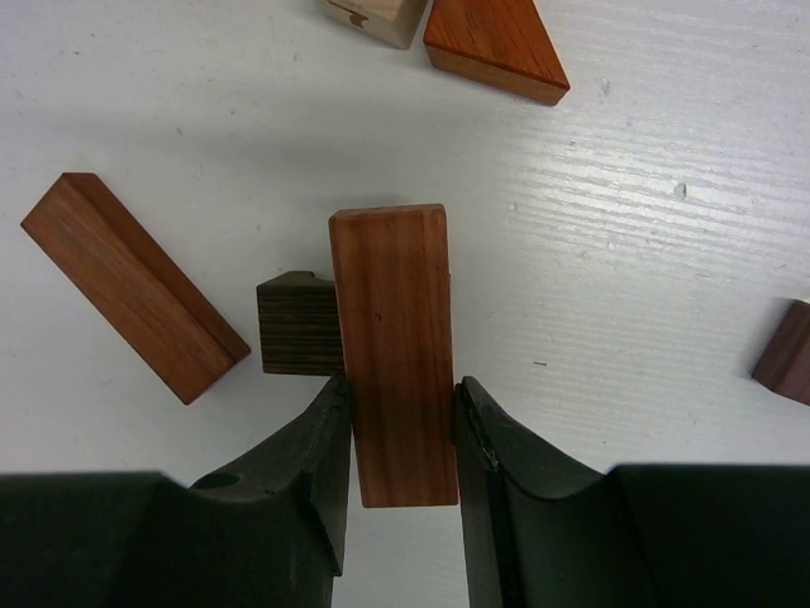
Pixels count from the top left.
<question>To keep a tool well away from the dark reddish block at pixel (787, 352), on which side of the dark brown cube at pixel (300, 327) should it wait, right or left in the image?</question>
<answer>left</answer>
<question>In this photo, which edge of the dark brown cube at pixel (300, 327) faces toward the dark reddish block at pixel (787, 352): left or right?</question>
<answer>right</answer>
